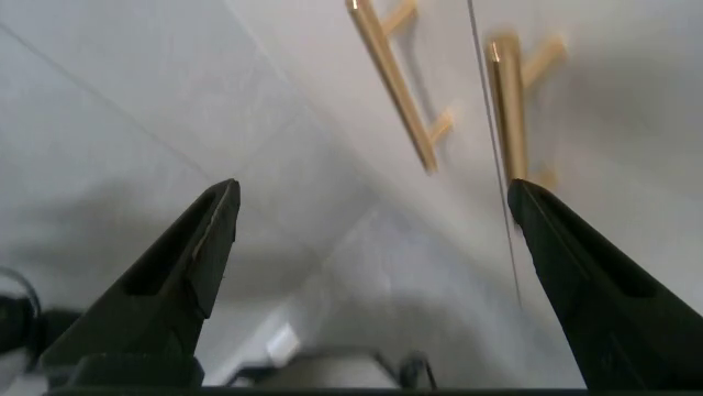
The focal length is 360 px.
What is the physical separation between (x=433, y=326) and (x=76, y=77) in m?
0.737

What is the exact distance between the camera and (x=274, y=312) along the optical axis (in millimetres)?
990

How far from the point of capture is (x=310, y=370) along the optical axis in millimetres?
605

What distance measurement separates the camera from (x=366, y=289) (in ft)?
2.830

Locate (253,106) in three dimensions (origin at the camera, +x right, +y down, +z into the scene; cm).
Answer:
(-17.1, -15.9, 63.1)

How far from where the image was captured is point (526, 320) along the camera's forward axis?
2.162 feet

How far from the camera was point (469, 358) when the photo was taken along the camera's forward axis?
2.240 ft

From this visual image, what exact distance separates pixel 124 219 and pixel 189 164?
14.4 cm

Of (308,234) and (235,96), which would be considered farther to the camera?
(308,234)

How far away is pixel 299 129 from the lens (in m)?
0.706

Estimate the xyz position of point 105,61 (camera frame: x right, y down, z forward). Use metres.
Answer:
(-0.341, -0.189, 0.498)

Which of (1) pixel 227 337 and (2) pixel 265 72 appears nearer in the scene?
(2) pixel 265 72

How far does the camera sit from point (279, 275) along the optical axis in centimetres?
92.1

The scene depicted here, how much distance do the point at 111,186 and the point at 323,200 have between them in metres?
0.421

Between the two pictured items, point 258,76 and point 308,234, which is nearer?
point 258,76

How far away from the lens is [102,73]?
502 mm

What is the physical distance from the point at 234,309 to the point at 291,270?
0.170m

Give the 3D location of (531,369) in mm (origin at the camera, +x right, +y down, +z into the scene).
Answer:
(315, 300, 623)

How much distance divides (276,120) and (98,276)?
0.427 metres

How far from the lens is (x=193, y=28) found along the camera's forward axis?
531mm

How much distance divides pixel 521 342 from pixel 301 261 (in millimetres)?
530
